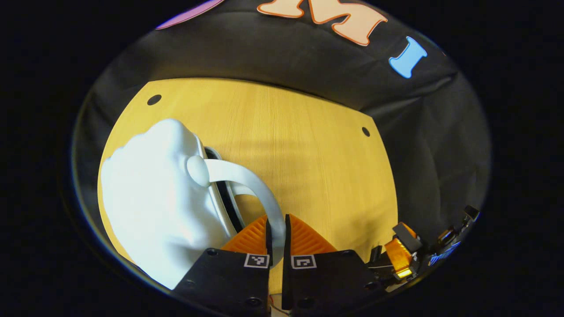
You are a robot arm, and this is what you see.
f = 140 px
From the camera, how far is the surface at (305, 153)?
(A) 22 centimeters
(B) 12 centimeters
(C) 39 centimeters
(C) 39 centimeters
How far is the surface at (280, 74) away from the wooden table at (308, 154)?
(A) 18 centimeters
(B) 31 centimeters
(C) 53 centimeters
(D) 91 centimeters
(B) 31 centimeters
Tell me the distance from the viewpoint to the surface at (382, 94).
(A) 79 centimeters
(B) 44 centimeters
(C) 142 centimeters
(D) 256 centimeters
(B) 44 centimeters
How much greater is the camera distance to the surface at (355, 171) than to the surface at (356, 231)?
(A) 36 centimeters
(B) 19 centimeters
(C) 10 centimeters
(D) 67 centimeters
(C) 10 centimeters
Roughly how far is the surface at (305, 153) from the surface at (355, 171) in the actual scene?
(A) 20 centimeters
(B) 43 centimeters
(A) 20 centimeters
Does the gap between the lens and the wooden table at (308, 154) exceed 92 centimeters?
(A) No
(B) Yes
(A) No
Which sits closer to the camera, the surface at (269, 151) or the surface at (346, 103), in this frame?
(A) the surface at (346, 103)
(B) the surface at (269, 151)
(B) the surface at (269, 151)
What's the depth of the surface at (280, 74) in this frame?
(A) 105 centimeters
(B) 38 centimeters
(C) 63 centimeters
(B) 38 centimeters
